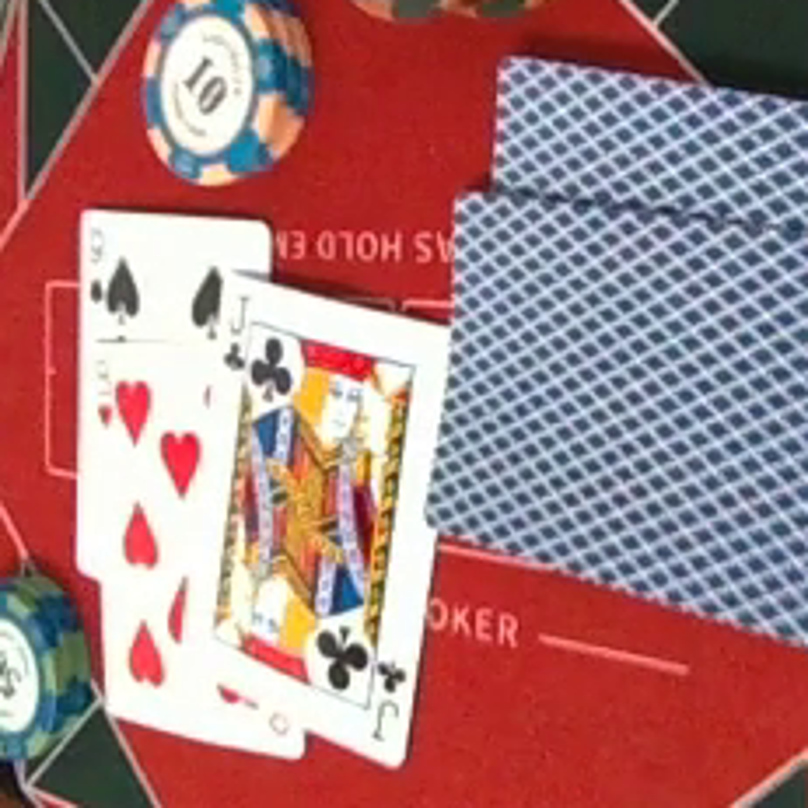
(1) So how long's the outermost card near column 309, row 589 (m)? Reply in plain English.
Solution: I make the outermost card near column 309, row 589 about 0.084 m.
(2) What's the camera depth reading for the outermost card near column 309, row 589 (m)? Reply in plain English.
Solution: I'd estimate 0.271 m.
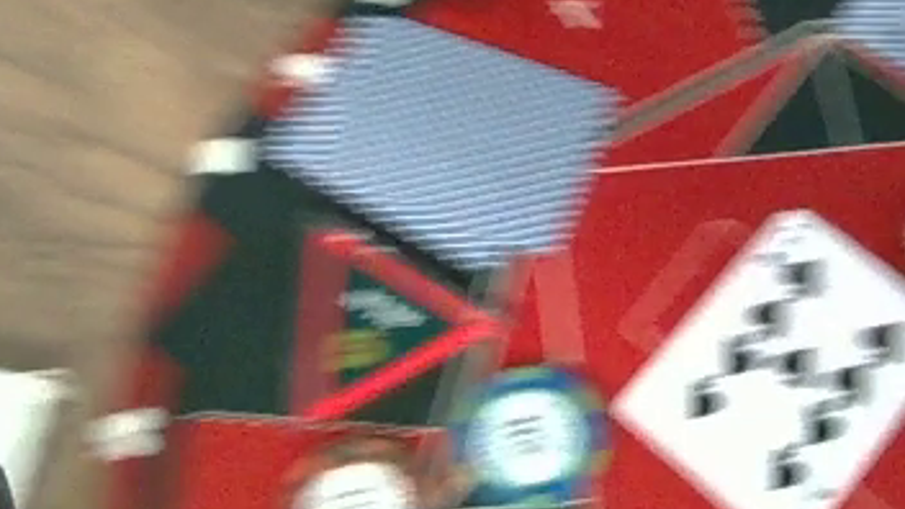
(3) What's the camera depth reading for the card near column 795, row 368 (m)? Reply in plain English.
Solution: I'd estimate 0.301 m.
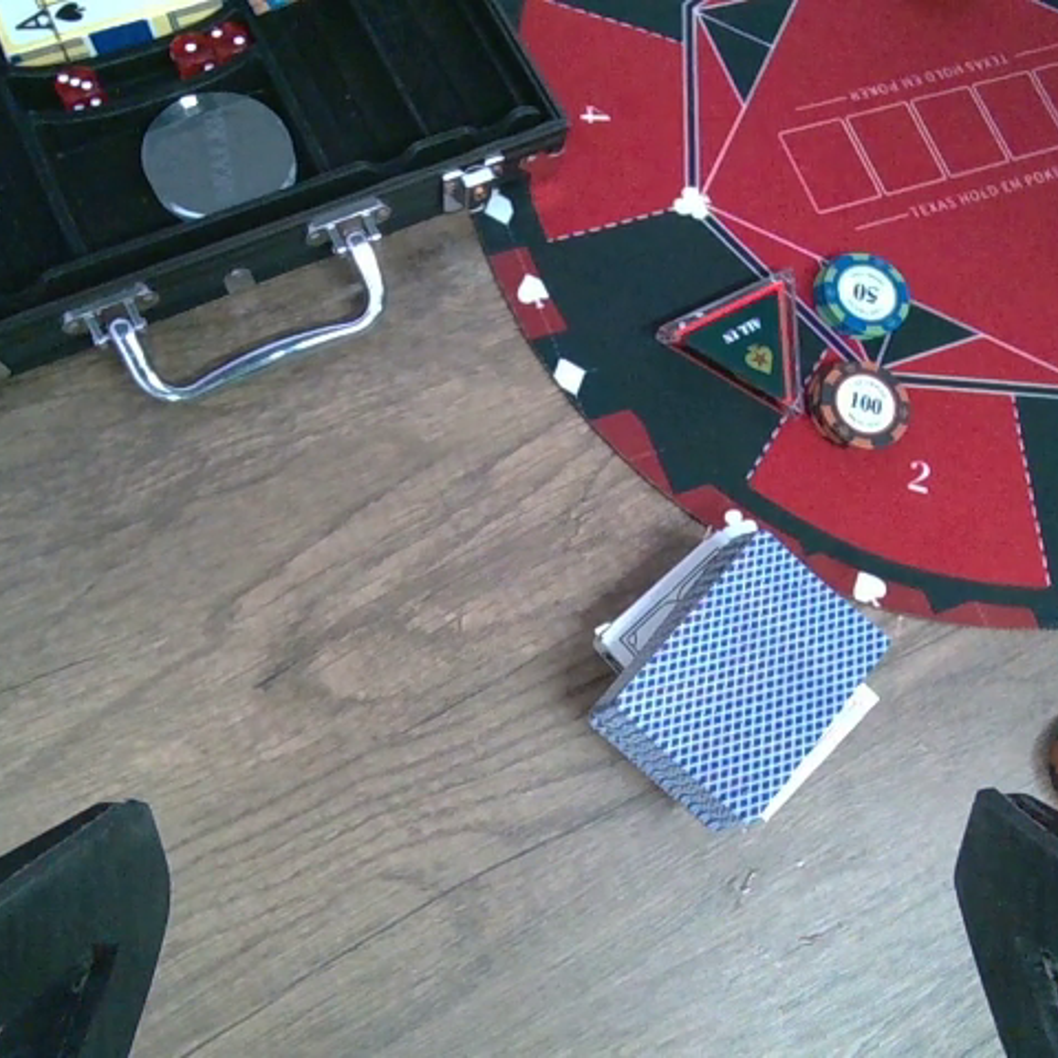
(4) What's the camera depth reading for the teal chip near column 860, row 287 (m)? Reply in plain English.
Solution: I'd estimate 0.380 m.
